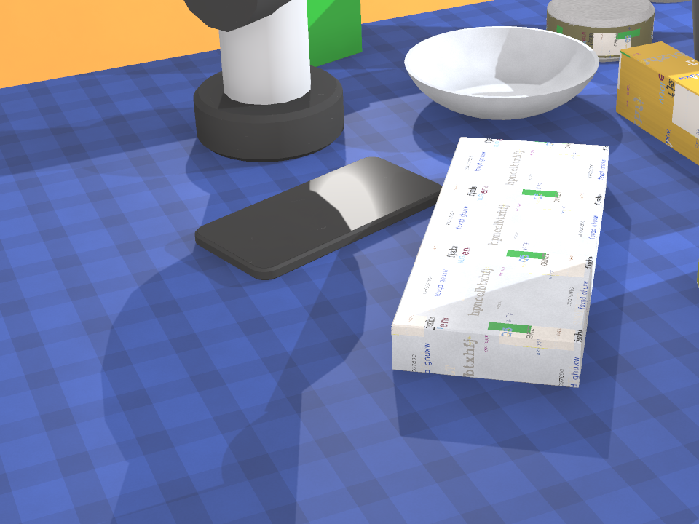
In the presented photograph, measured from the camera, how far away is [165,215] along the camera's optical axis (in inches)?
34.35

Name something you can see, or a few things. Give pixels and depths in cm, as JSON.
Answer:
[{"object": "bowl", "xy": [501, 70], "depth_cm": 104.5}, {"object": "phone", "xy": [317, 217], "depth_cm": 84.5}]

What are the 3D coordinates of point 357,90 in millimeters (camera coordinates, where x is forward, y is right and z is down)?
(1040, 6, -131)

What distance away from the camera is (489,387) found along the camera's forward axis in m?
0.69

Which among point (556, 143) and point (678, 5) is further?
point (678, 5)

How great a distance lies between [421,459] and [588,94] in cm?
45.4

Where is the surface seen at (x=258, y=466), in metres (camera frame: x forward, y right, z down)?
(0.646, -0.043, 0.097)

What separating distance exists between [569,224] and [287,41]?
0.820 ft

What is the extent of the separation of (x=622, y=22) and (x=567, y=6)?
0.05m

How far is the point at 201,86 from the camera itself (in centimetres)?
96.5

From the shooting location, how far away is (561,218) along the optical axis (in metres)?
0.79

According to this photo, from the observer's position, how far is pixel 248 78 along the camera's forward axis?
0.93 metres

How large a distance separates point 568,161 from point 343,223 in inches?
5.82

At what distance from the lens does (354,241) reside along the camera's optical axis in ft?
2.73

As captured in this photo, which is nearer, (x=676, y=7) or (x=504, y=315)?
(x=504, y=315)

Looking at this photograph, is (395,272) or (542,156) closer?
(395,272)

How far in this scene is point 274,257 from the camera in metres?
0.80

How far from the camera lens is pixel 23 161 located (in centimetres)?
95.1
